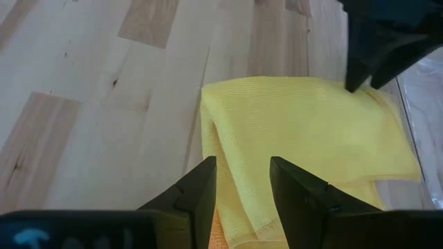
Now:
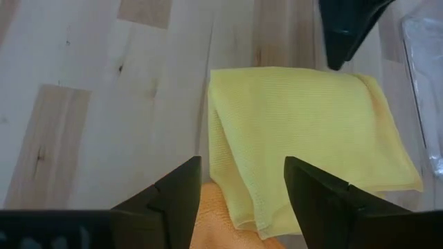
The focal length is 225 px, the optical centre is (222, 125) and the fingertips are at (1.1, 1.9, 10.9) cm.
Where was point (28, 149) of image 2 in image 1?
[6, 158]
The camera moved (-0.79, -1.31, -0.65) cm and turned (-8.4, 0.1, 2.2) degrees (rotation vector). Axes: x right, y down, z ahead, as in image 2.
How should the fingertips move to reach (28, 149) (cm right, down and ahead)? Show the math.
Match in image 1: (6, 158)
Lens distortion: small
Corrected for the turn = (6, 158) rotated by (8.4, -0.1, -2.2) degrees = (9, 133)
Shift in x = 9 - 28 = -19 px
Pixels from centre = 9 - 222 = -213 px
Depth = (focal length * move right - pixels from centre * move ahead) / shift = (225 * (-0.79) - (-213) * (-0.65)) / (-19) = (-177.75 - 138.45) / (-19) = -316.2 / (-19) = 16.6 cm
Right of the camera ~ -14.5 cm
Down from the camera ~ 1.8 cm
From the fingertips = (right, down, depth) - fingertips = (-14.5, 1.8, 16.6) - (1.1, 1.9, 10.9) = (-15.6, -0.1, 5.7) cm
Between the fingers? no
